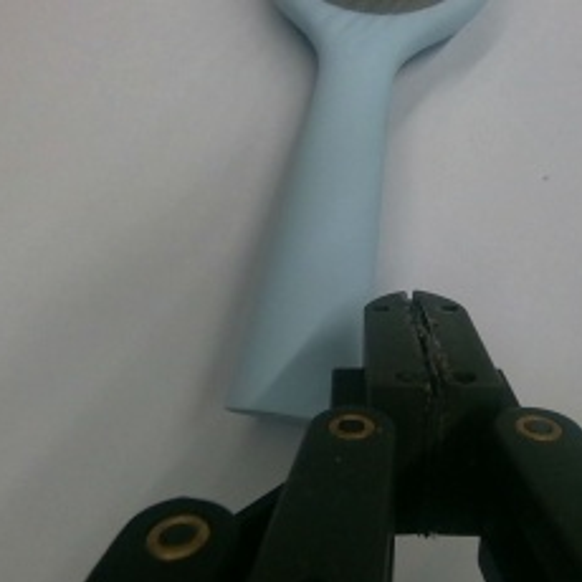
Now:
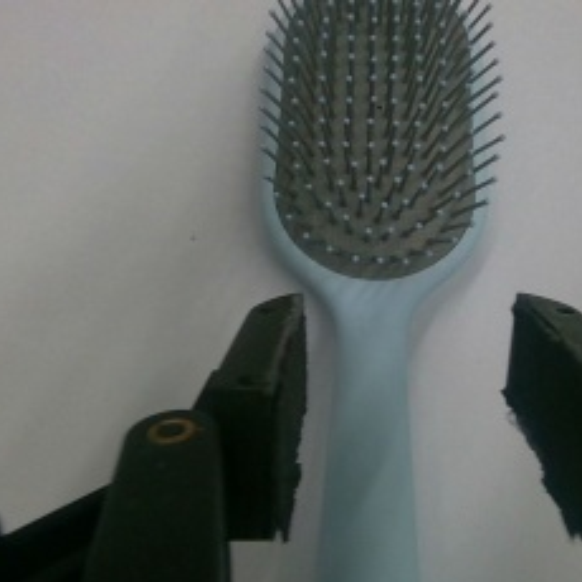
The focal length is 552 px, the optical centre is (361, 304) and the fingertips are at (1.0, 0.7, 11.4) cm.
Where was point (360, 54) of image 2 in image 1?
out of view
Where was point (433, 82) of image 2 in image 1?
out of view
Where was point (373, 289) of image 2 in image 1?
[363, 22]
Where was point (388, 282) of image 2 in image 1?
[380, 16]
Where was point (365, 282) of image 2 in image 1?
[356, 14]
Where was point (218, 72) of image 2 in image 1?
out of view
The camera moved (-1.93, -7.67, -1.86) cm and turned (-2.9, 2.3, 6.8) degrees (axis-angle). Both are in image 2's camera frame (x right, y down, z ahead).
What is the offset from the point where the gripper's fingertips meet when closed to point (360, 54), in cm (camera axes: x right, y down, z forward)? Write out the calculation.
Match in image 1: out of view, so can't triangulate
Depth ≈ 16.9 cm
Right of the camera = (x - centre x) * depth / focal length = (360 - 361) * 16.9 / 552 = 0.0 cm
Down from the camera = (y - centre y) * depth / focal length = (54 - 304) * 16.9 / 552 = -7.7 cm
Offset = (right, down, depth) - fingertips = (0.0, -7.7, 16.9) - (1.0, 0.7, 11.4) = (-1.0, -8.4, 5.5) cm
If I closed now, would that point be between the fingertips? no
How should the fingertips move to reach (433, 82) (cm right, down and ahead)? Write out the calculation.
Match in image 1: out of view, so can't triangulate
Depth ≈ 17.0 cm
Right of the camera = (x - centre x) * depth / focal length = (433 - 361) * 17.0 / 552 = 2.2 cm
Down from the camera = (y - centre y) * depth / focal length = (82 - 304) * 17.0 / 552 = -6.8 cm
Offset = (right, down, depth) - fingertips = (2.2, -6.8, 17.0) - (1.0, 0.7, 11.4) = (1.2, -7.5, 5.6) cm
If I closed now, would that point be between the fingertips? no
